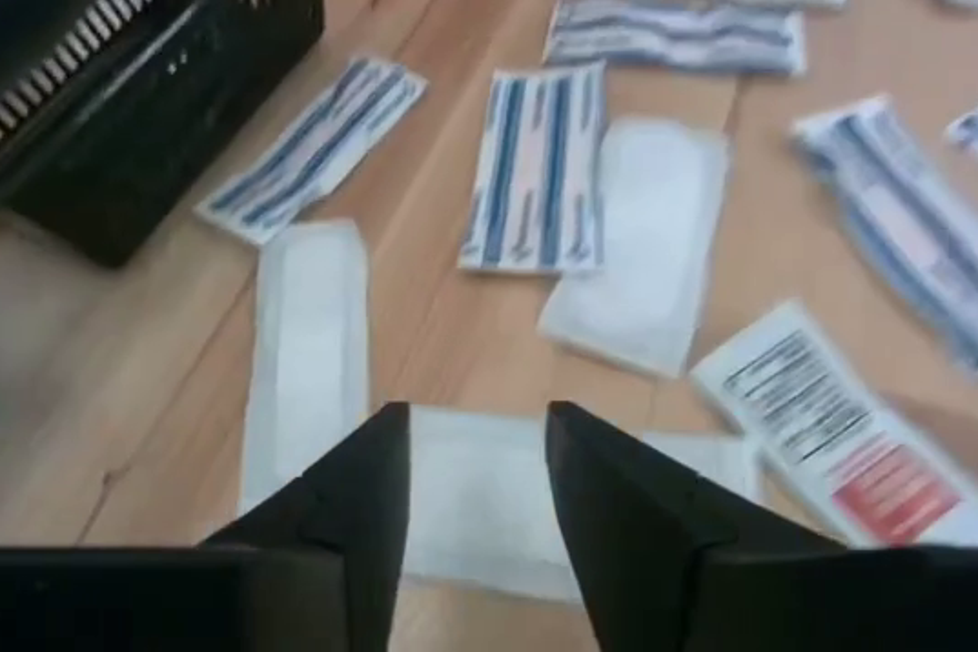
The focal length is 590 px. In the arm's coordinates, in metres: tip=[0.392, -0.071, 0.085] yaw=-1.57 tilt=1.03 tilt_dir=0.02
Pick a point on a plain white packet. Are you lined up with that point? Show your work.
Plain white packet: at (478, 498)
Going straight down, the gripper lands at: (476, 516)
Error right in the image ≈ 0.000 m
Error up in the image ≈ 0.005 m
Image right, in the arm's axes = (cos(yaw), sin(yaw)) = (cos(-1.57), sin(-1.57)) = (0.001, -1.000)
Image up, in the arm's axes = (-sin(yaw), cos(yaw)) = (1.000, 0.001)
Move = error right · image right + error up · image up = 0.000 · (0.001, -1.000) + 0.005 · (1.000, 0.001) = (0.005, 0.000) m
New position = tip + move = (0.392, -0.071) + (0.005, 0.000) = (0.397, -0.071) m
Length of the move = √(0.005² + 0.000²) = 0.005 m
Lined up (within 0.02 m)? 0.005 < 0.02, so yes
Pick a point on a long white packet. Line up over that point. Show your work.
Long white packet: at (305, 352)
Going straight down, the gripper lands at: (476, 516)
Error right in the image ≈ -0.047 m
Error up in the image ≈ 0.048 m
Image right, in the arm's axes = (cos(yaw), sin(yaw)) = (cos(-1.57), sin(-1.57)) = (0.001, -1.000)
Image up, in the arm's axes = (-sin(yaw), cos(yaw)) = (1.000, 0.001)
Move = error right · image right + error up · image up = -0.047 · (0.001, -1.000) + 0.048 · (1.000, 0.001) = (0.048, 0.047) m
New position = tip + move = (0.392, -0.071) + (0.048, 0.047) = (0.440, -0.024) m
Length of the move = √(0.048² + 0.047²) = 0.067 m
Lined up to begin with (within 0.02 m)? 0.067 ≥ 0.02, so no
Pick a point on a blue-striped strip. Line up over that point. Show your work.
Blue-striped strip: at (319, 146)
Going straight down, the gripper lands at: (476, 516)
Error right in the image ≈ -0.050 m
Error up in the image ≈ 0.130 m
Image right, in the arm's axes = (cos(yaw), sin(yaw)) = (cos(-1.57), sin(-1.57)) = (0.001, -1.000)
Image up, in the arm's axes = (-sin(yaw), cos(yaw)) = (1.000, 0.001)
Move = error right · image right + error up · image up = -0.050 · (0.001, -1.000) + 0.130 · (1.000, 0.001) = (0.130, 0.050) m
New position = tip + move = (0.392, -0.071) + (0.130, 0.050) = (0.522, -0.021) m
Length of the move = √(0.130² + 0.050²) = 0.139 m
Lined up to begin with (within 0.02 m)? 0.139 ≥ 0.02, so no
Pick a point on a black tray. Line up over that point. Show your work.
Black tray: at (133, 106)
Going straight down, the gripper lands at: (476, 516)
Error right in the image ≈ -0.095 m
Error up in the image ≈ 0.103 m
Image right, in the arm's axes = (cos(yaw), sin(yaw)) = (cos(-1.57), sin(-1.57)) = (0.001, -1.000)
Image up, in the arm's axes = (-sin(yaw), cos(yaw)) = (1.000, 0.001)
Move = error right · image right + error up · image up = -0.095 · (0.001, -1.000) + 0.103 · (1.000, 0.001) = (0.103, 0.095) m
New position = tip + move = (0.392, -0.071) + (0.103, 0.095) = (0.495, 0.024) m
Length of the move = √(0.103² + 0.095²) = 0.140 m
Lined up to begin with (within 0.02 m)? 0.140 ≥ 0.02, so no
